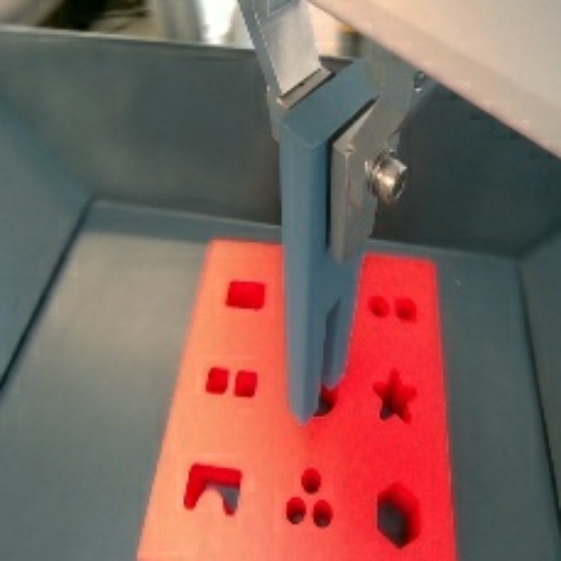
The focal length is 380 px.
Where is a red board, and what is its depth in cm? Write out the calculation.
Location: (353, 503)
Opposite edges: (172, 407), (447, 437)
Span in the image = sqrt((447 - 172)^2 + (437 - 407)^2) = 277 px
True span: about 22.9 cm
Distance = focal length * true span / span in the image = 380 * 22.9 / 277 = 31.4 cm
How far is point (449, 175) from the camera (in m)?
0.401
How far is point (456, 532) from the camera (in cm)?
32.6
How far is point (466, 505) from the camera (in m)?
0.335
